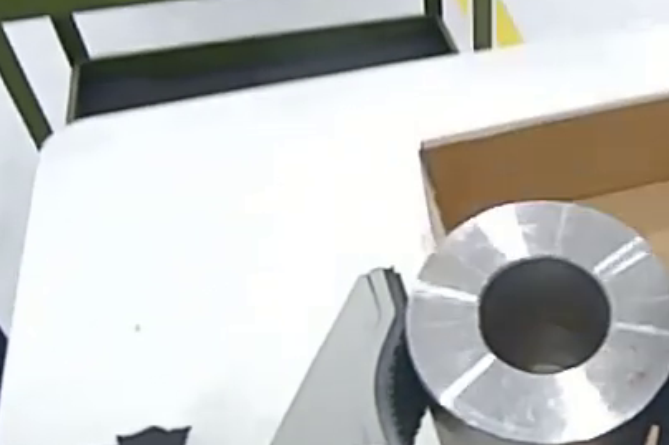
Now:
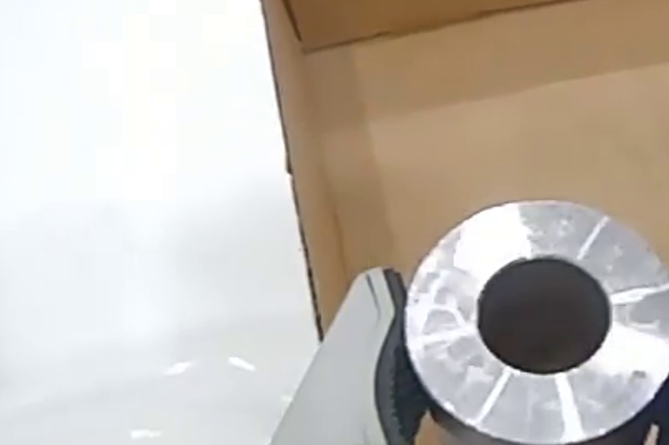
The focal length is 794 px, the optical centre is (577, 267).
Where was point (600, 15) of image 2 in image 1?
[631, 203]
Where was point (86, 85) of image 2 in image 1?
[286, 269]
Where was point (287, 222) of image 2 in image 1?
hidden
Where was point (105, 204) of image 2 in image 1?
[307, 343]
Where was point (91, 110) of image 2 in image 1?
[291, 284]
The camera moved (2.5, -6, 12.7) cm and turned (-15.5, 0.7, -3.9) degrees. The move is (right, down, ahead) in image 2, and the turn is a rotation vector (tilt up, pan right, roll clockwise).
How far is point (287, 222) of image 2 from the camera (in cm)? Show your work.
Same point in image 1: hidden, so can't triangulate
Depth by eye ~ 28.6 cm
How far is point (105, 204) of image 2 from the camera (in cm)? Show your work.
Same point in image 1: (307, 343)
Lens distortion: small
Corrected for the turn = (307, 343) rotated by (15.5, -0.7, 3.9) degrees = (295, 107)
Shift in x = 295 - 105 = 190 px
Pixels from centre = 295 - 577 = -282 px
Depth = (focal length * move right - pixels from centre * move ahead) / shift = (794 * 2.5 - (-282) * 12.7) / 190 = (1985 - (-3581.4)) / 190 = 5566.4 / 190 = 29.3 cm
